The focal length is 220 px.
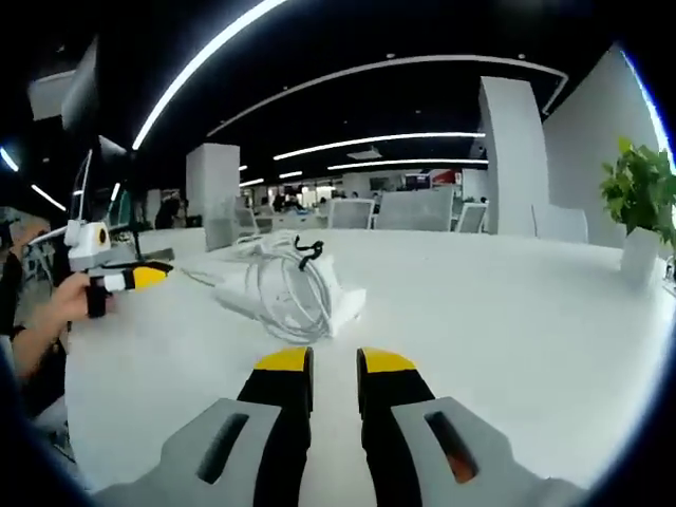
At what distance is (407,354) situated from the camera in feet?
0.578

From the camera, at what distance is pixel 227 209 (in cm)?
408.7

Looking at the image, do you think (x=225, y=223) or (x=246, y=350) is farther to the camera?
(x=225, y=223)

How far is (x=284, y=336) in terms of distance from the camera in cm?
21.1

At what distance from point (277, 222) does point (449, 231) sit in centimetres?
262.0

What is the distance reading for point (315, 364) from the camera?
169mm

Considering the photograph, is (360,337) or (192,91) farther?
(192,91)

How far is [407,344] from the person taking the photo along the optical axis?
0.190 meters

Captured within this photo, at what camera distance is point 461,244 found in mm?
656

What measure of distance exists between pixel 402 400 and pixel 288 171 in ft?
17.839

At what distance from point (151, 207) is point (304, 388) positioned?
6014 millimetres

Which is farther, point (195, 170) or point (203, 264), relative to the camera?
point (195, 170)

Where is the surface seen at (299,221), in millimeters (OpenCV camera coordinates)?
(-491, -418, 2909)

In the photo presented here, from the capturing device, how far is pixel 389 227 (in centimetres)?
126.7

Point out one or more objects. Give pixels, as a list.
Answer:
- strip (343,301)

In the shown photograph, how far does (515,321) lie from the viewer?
194mm

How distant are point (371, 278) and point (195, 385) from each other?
1.054ft

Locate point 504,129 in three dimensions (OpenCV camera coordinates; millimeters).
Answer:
(1885, -1392, 1700)
